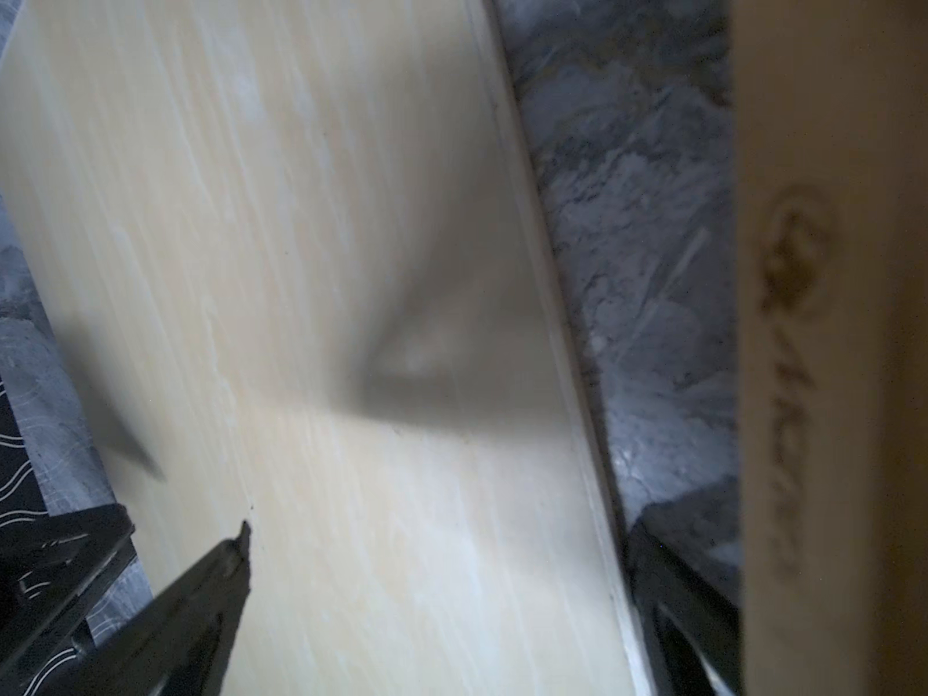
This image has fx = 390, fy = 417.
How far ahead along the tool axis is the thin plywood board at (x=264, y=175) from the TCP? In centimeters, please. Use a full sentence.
The forward offset of the thin plywood board at (x=264, y=175) from the gripper's fingertips along the approach axis is 6.0 cm.
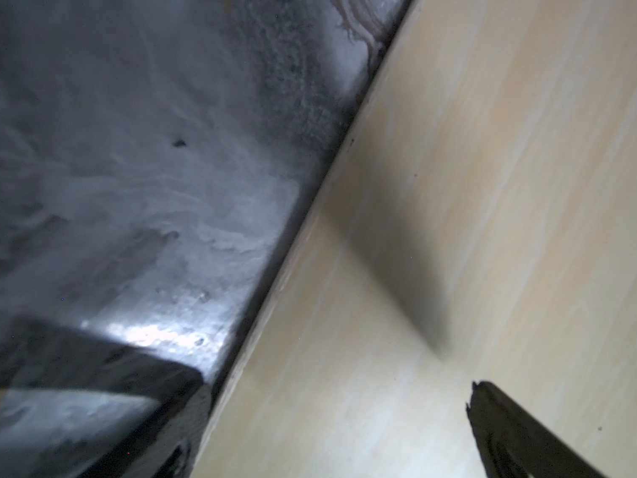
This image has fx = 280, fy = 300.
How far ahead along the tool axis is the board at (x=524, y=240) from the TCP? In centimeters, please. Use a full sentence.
The forward offset of the board at (x=524, y=240) from the gripper's fingertips along the approach axis is 4.6 cm.
